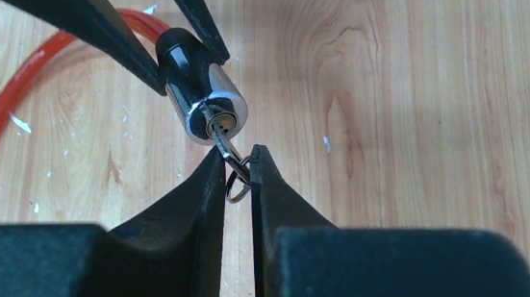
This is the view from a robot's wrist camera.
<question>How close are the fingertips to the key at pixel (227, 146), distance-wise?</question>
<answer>0.011 meters</answer>
